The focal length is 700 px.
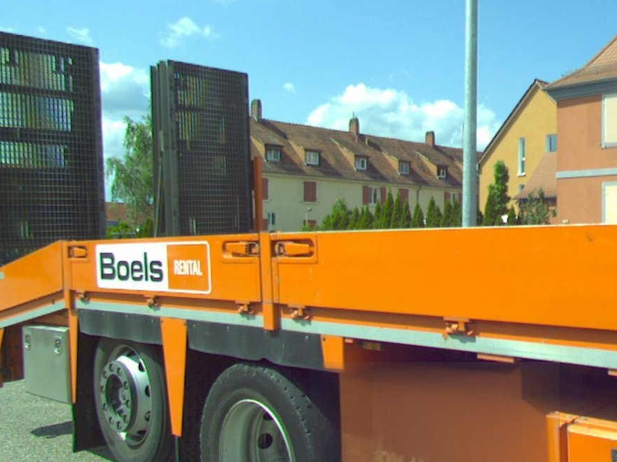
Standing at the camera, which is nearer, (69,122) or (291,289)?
(291,289)

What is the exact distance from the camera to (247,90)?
750 centimetres

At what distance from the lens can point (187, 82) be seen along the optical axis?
7.11 m

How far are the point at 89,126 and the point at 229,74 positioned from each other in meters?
1.54

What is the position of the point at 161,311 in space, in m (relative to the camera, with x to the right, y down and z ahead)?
(-0.77, 0.43, 4.03)

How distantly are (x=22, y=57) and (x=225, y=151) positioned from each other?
1.93m

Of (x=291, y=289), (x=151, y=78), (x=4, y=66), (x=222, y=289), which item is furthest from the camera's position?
(x=151, y=78)

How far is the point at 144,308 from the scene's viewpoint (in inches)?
164

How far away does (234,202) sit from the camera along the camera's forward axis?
7.45m

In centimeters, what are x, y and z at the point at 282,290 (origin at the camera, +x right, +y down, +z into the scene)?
(-10, 24, 302)

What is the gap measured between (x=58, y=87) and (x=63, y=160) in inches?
23.8

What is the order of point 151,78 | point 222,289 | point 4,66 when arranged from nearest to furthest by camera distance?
point 222,289 → point 4,66 → point 151,78

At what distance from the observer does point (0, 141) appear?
6210mm

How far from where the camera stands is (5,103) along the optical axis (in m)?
6.17

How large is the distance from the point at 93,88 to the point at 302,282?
14.1 feet

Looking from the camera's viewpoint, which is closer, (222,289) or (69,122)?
(222,289)

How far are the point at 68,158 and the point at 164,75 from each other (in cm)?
123

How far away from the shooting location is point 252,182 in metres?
7.47

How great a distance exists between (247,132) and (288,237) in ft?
15.5

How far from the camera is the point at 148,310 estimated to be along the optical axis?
4.21m

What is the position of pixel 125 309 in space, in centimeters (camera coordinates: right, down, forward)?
(-102, 44, 429)

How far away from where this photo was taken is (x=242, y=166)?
295 inches

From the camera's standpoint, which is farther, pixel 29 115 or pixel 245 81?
pixel 245 81
